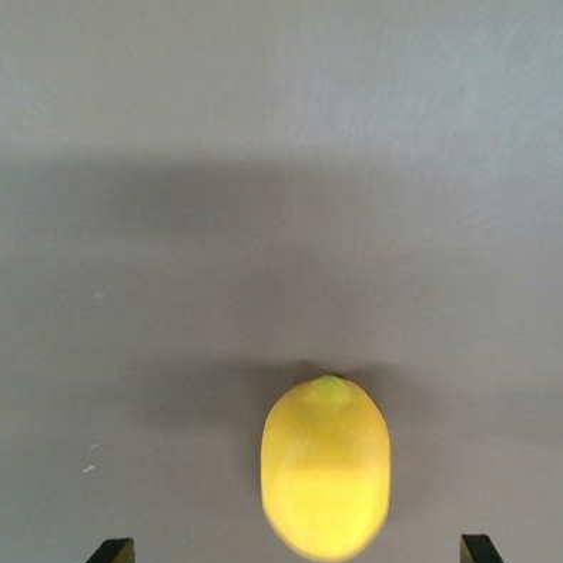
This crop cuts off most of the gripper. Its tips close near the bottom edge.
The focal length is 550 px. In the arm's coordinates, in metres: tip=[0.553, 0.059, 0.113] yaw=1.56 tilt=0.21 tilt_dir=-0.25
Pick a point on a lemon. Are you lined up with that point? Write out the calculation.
Lemon: at (325, 442)
Where the gripper would land: (313, 441)
Gap right in the picture ≈ 0.005 m
Gap up in the picture ≈ -0.001 m
Picture right, in the arm's axes = (cos(yaw), sin(yaw)) = (cos(1.56), sin(1.56)) = (0.011, 1.000)
Picture up, in the arm's axes = (-sin(yaw), cos(yaw)) = (-1.000, 0.011)
Move = gap right × picture right + gap up × picture up = 0.005 × (0.011, 1.000) + (-0.001) × (-1.000, 0.011) = (0.001, 0.005) m
Target = tip + move = (0.553, 0.059) + (0.001, 0.005) = (0.554, 0.064) m
Distance to move = √(0.001² + 0.005²) = 0.005 m
Lined up (within 0.02 m)? 0.005 < 0.02, so yes
